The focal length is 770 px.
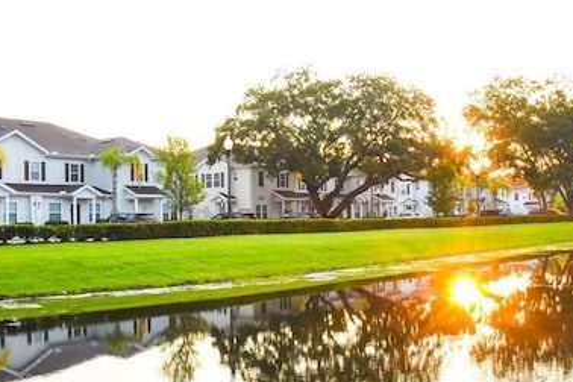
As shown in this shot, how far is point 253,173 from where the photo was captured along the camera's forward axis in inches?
2839

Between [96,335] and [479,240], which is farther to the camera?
[479,240]

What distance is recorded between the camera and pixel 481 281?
68.7 ft

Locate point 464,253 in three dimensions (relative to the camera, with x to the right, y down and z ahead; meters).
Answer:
(7.98, 2.82, 34.21)

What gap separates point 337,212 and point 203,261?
146ft

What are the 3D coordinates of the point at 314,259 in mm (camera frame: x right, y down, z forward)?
(1025, 2511, 27935)

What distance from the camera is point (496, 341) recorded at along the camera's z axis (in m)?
10.9

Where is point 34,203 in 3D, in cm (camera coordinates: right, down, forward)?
(-1721, 88, 5286)

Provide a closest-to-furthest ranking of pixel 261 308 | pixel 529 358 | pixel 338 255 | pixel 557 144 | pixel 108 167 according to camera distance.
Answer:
pixel 529 358
pixel 261 308
pixel 338 255
pixel 108 167
pixel 557 144

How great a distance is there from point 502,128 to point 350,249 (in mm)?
45251

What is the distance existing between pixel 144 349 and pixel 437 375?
14.7 feet

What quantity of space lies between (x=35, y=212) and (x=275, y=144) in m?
19.5

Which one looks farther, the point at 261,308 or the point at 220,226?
the point at 220,226

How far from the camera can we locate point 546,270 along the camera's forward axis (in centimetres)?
2408

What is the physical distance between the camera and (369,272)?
83.0 ft

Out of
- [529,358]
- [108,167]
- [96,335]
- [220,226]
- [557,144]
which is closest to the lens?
[529,358]

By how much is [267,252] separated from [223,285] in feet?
23.5

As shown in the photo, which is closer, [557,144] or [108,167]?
[108,167]

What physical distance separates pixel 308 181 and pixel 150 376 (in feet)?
183

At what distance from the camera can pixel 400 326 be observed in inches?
502

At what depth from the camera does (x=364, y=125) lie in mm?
62810

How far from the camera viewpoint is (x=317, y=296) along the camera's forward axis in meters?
18.0

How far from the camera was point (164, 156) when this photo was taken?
5600 cm
